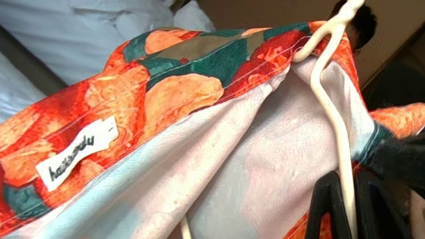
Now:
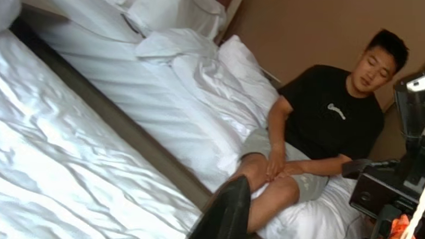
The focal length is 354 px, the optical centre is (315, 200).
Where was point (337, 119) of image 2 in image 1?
hidden
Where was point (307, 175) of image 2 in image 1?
hidden
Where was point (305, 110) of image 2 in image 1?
hidden
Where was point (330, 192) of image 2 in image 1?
hidden
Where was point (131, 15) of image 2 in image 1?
out of view
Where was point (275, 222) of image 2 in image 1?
hidden
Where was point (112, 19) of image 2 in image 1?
out of view
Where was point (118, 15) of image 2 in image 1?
out of view
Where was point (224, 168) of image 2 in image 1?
hidden
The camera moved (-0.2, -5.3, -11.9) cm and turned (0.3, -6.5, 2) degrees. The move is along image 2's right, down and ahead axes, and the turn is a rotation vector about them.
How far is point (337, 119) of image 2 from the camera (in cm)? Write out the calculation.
Match in image 1: hidden, so can't triangulate
Depth by eye ≈ 174.3 cm
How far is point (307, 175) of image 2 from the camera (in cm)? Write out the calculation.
Match in image 1: hidden, so can't triangulate
Depth by eye ≈ 157.4 cm
